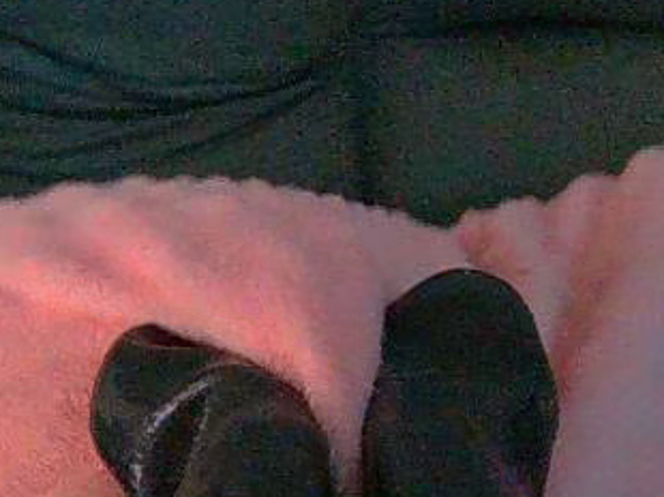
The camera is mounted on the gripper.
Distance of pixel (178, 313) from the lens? Approximately 10.3 centimetres.
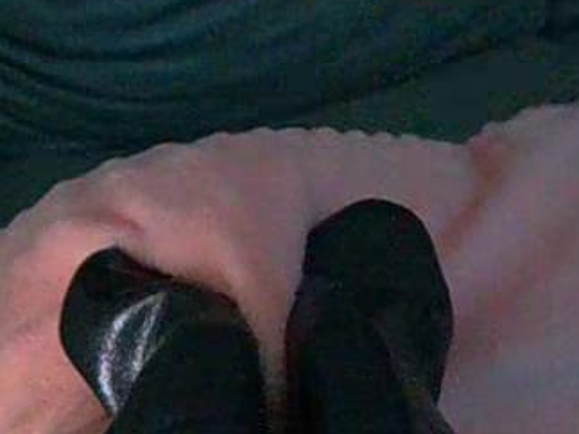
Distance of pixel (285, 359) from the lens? Approximately 7.9 centimetres.
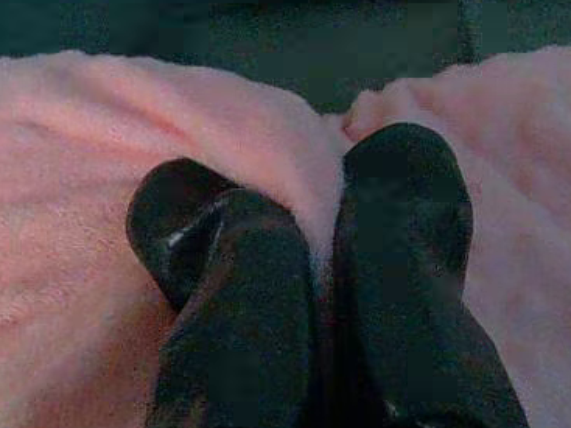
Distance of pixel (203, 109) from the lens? Approximately 10.9 centimetres.
